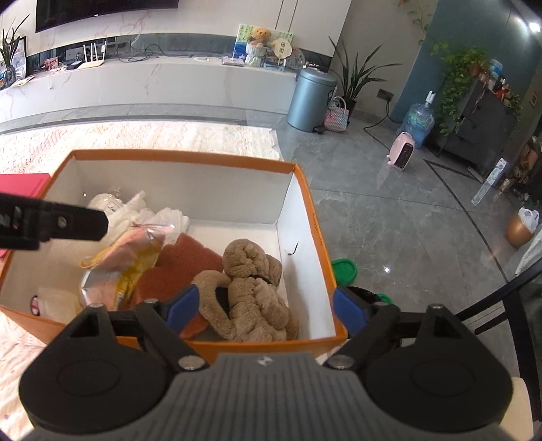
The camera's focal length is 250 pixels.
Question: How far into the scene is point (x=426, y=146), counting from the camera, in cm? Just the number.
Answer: 203.7

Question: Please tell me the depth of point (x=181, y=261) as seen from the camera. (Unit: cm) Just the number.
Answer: 23.3

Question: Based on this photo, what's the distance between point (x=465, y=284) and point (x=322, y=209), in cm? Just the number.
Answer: 82.3

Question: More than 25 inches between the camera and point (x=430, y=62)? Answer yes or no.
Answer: Yes.

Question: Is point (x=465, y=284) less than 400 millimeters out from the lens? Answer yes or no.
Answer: No.

